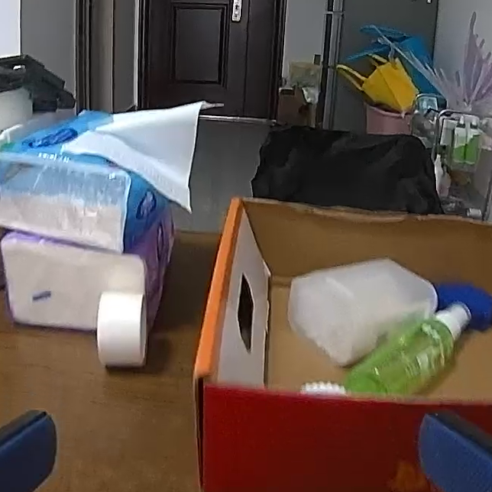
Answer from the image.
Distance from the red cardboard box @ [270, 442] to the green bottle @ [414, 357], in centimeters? approx 13.0 centimeters
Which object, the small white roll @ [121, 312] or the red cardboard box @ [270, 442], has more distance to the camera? The small white roll, it's more distant.
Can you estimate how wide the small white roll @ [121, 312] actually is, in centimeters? Somewhere near 2.9 centimeters.
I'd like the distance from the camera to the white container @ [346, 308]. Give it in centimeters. 35.5 centimeters.
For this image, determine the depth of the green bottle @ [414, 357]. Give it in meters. It's 0.326 meters away.
